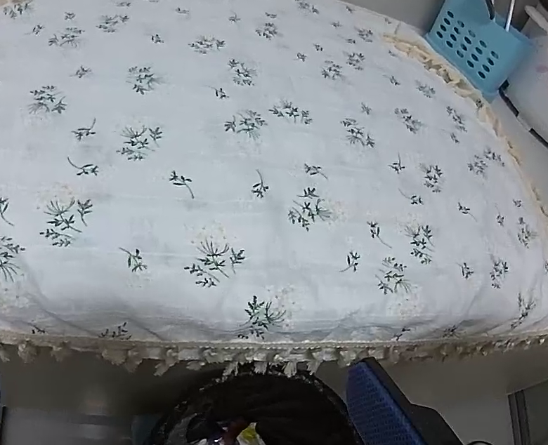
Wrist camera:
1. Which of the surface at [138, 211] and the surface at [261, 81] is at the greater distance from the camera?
the surface at [261, 81]
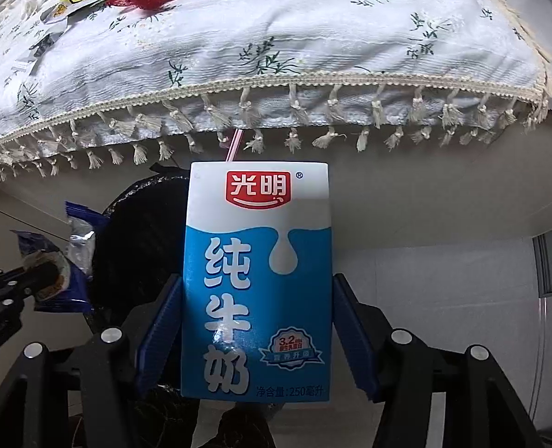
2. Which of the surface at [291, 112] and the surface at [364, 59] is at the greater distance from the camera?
the surface at [291, 112]
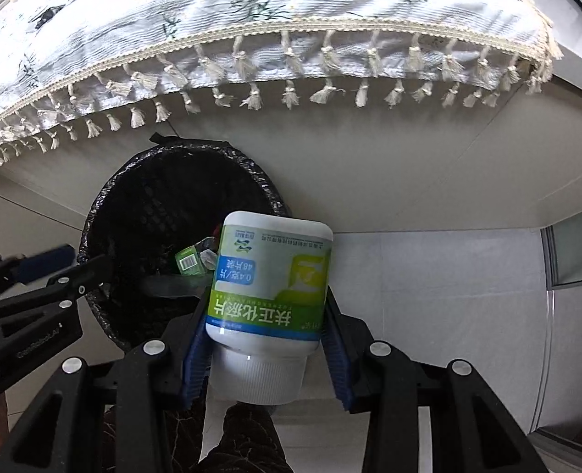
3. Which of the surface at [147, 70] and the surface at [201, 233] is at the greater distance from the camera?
the surface at [201, 233]
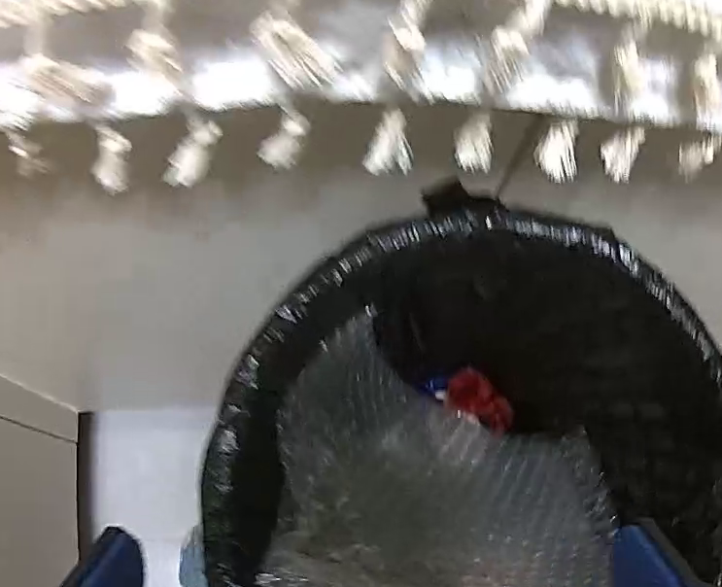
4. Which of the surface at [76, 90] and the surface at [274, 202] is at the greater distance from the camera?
the surface at [274, 202]
